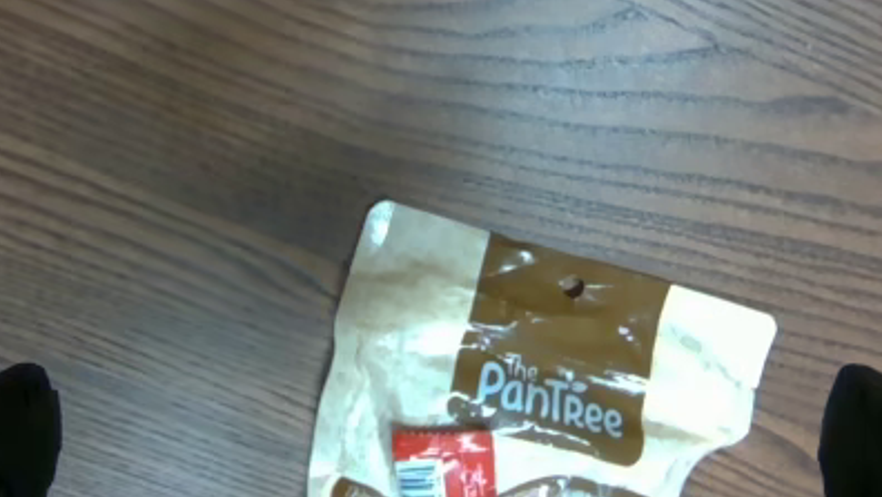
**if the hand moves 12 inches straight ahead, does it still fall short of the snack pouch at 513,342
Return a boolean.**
False

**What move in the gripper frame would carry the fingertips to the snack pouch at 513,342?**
Right: 1.2 inches / down: 3.8 inches / forward: 4.9 inches

